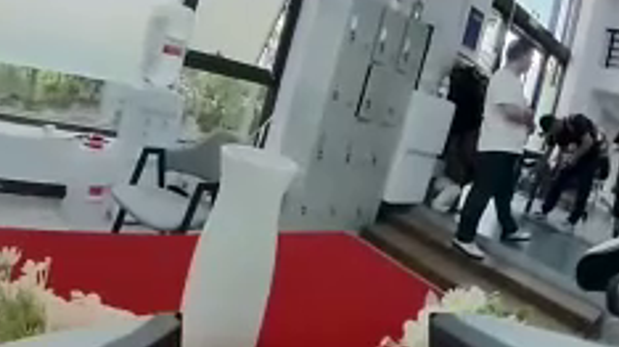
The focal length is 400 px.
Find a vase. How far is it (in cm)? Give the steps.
Pixel: (242, 263)
Endpoints: (194, 252), (274, 271)
Span in the image = √((274 − 194)² + (271 − 252)²) = 82 px
Real span ≈ 8.5 cm
Depth = focal length × real span ÷ span in the image = 400 × 8.5 ÷ 82 = 41.5 cm
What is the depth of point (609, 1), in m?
4.474
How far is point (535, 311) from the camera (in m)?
2.276
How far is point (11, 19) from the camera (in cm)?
225.8
